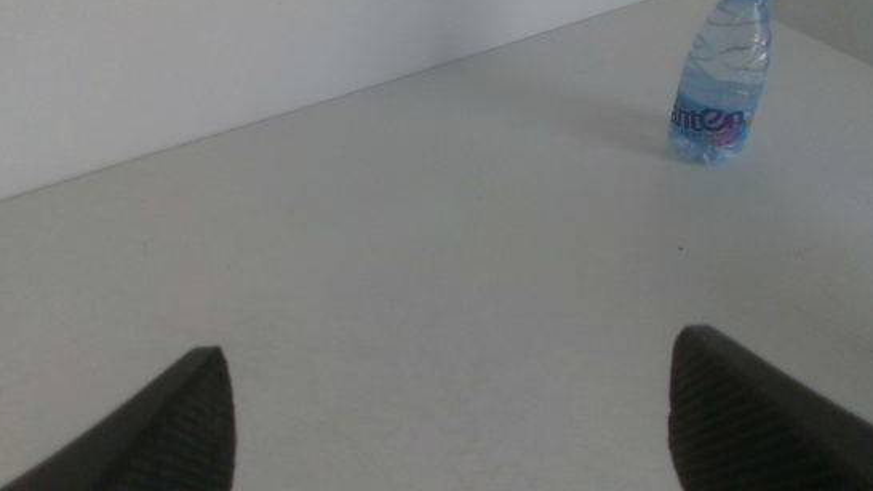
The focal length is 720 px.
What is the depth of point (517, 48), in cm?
80.1
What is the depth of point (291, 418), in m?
0.447
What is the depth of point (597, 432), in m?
0.434
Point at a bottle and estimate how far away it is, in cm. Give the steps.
Pixel: (728, 56)
Opposite edges: (688, 53), (764, 73)
Size in the image = √((764 − 688)² + (73 − 53)²) = 79 px
Actual size ≈ 6.0 cm
Depth = focal length × actual size ÷ size in the image = 720 × 6.0 ÷ 79 = 54.7 cm
